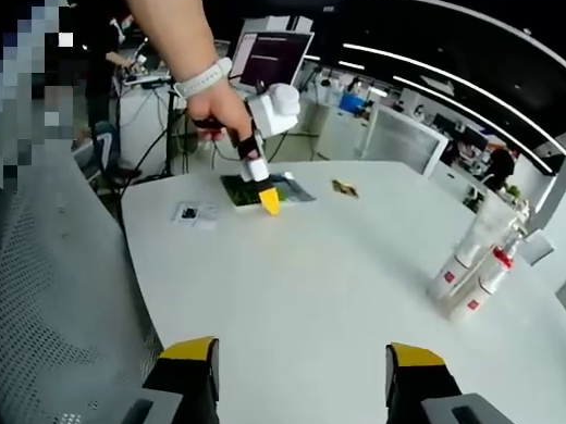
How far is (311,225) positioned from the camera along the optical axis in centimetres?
37.0

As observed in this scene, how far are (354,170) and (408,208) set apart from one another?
0.206 meters

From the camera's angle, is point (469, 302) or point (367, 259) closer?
point (469, 302)

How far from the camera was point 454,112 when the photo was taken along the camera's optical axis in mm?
3659

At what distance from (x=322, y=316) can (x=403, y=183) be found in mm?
678

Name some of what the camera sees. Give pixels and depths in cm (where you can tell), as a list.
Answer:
- grey mesh chair (27, 325)
- white table (343, 291): 26.5 cm
- small clear packet (193, 213)
- skincare bottles (474, 262): 24.0 cm

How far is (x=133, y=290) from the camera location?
0.205 m

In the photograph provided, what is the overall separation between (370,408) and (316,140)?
388.2cm

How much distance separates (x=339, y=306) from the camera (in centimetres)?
24.5

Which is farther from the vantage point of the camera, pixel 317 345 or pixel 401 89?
pixel 401 89

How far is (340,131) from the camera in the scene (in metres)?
2.691

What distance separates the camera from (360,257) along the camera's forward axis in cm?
33.0

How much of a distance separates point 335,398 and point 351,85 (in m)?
5.535

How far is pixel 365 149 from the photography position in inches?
48.88

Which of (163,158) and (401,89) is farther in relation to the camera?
(401,89)

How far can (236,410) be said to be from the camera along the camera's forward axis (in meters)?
0.129

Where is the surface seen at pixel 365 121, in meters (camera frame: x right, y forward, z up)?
(0.912, 2.384, 1.068)

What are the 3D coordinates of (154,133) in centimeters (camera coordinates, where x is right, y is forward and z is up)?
(-91.9, 139.0, 58.2)
